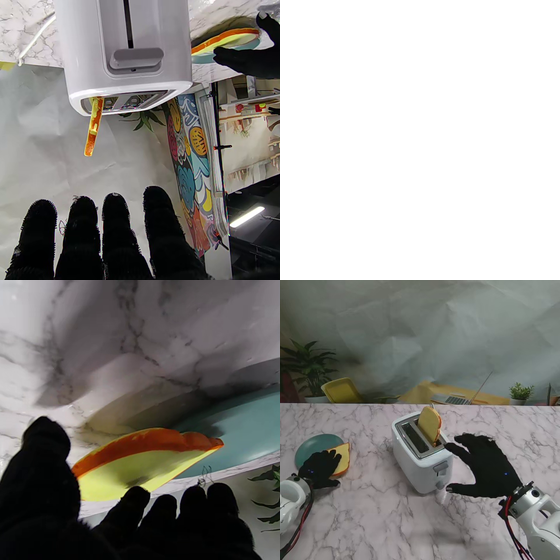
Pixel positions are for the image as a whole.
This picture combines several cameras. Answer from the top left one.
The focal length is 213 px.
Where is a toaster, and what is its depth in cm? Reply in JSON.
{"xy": [125, 46], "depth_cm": 19.0}
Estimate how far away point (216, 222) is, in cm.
136.2
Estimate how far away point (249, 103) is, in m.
2.525
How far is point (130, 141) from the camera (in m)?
1.045
